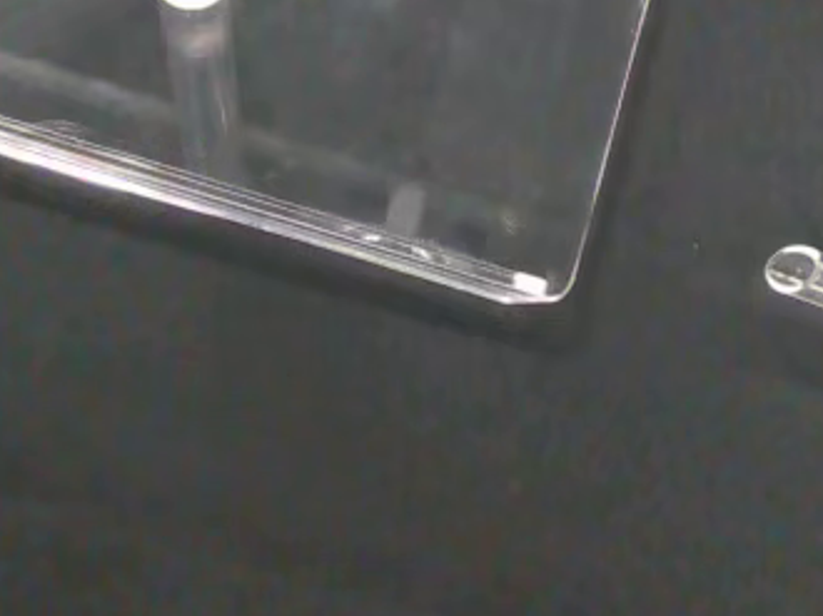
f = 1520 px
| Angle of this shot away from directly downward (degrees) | 17° |
